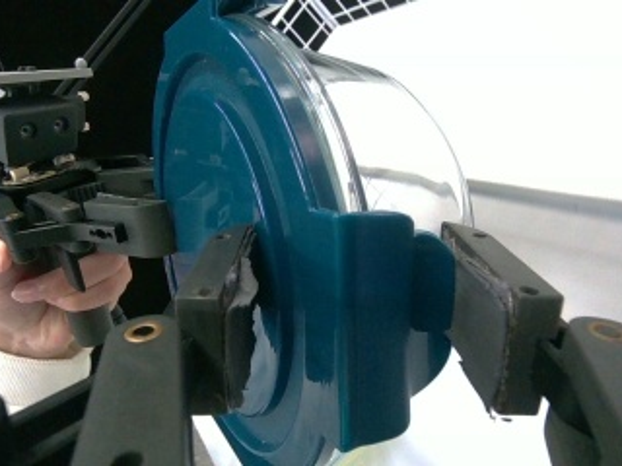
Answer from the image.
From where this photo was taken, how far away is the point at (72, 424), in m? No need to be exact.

0.06 m

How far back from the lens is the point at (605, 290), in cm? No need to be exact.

30 cm

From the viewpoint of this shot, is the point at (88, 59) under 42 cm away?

no

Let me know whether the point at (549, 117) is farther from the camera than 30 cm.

yes

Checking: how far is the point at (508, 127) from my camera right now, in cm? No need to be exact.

42 cm

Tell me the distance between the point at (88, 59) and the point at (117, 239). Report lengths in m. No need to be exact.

1.05 m

